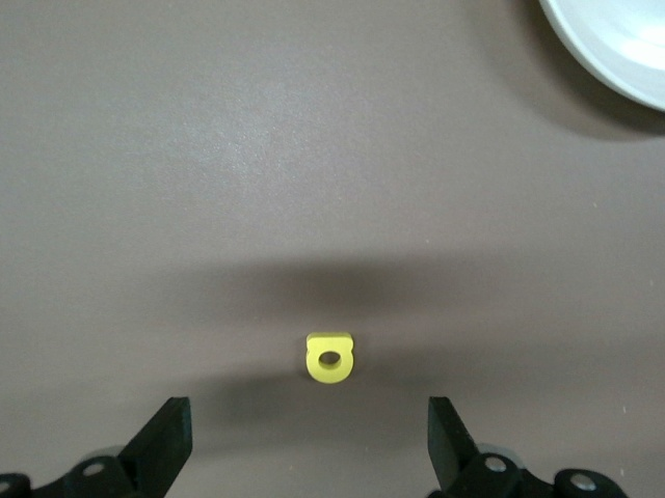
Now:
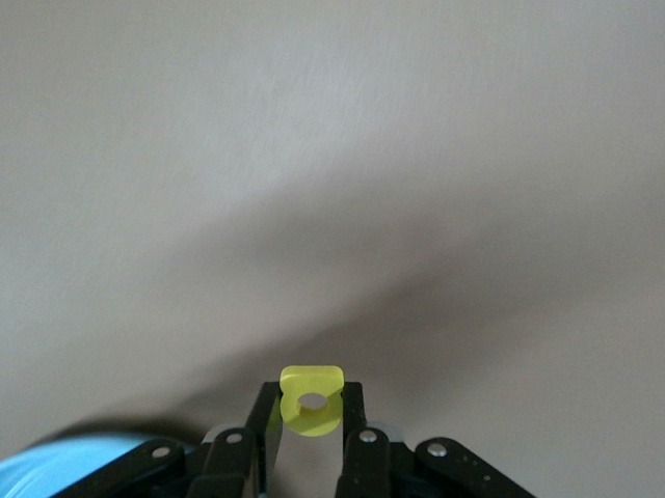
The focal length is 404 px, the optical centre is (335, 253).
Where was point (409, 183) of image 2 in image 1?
[82, 193]
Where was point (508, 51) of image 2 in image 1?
[208, 112]
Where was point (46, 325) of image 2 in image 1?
out of view
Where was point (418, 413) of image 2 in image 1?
[24, 421]
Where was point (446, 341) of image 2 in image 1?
[75, 357]
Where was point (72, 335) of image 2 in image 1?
out of view
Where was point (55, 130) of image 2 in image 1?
out of view
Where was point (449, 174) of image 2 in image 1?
[122, 200]
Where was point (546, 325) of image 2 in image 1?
[178, 377]
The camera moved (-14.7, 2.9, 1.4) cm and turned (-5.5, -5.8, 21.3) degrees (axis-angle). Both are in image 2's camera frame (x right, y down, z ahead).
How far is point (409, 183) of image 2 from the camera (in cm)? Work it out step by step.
Match in image 1: (82, 193)
Lens distortion: small
Without the rotation = (82, 193) rotated by (5.5, 5.8, -21.3) degrees = (122, 243)
Shift in x = 122 − 409 = -287 px
Pixels from centre = 122 − 335 = -213 px
Depth = (focal length × move right − pixels from centre × move ahead) / shift = (404 × (-14.7) − (-213) × 1.4) / (-287) = (-5938.8 − (-298.2)) / (-287) = -5640.6 / (-287) = 19.7 cm
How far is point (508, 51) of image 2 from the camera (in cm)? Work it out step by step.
Match in image 1: (208, 112)
Lens distortion: small
Without the rotation = (208, 112) rotated by (5.5, 5.8, -21.3) degrees = (198, 122)
Shift in x = 198 − 508 = -310 px
Pixels from centre = 198 − 335 = -137 px
Depth = (focal length × move right − pixels from centre × move ahead) / shift = (404 × (-14.7) − (-137) × 1.4) / (-310) = (-5938.8 − (-191.8)) / (-310) = -5747 / (-310) = 18.5 cm
